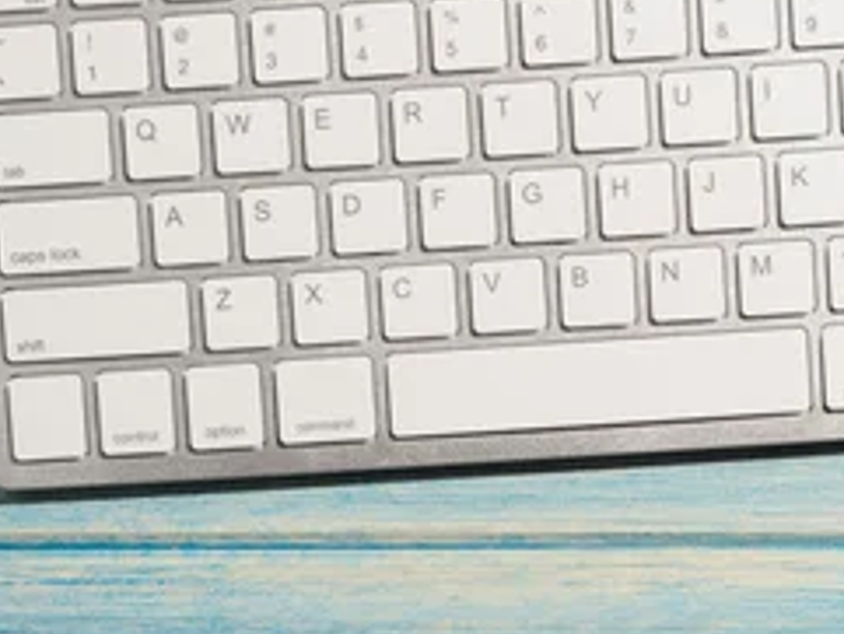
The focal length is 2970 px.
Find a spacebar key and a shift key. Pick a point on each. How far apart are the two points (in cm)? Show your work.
Spacebar key: pixel (600, 383), depth ≈ 63.7 cm
Shift key: pixel (96, 320), depth ≈ 63.9 cm
Gap across the image ≈ 10.9 cm
Depth gap = 63.9 - 63.7 = 0.2 cm
Total distance = √(gap across the image² + depth gap²) = √(10.9² + 0.2²) = 10.9 cm
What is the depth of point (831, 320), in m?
0.636
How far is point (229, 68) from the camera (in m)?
0.637
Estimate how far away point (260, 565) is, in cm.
65.4
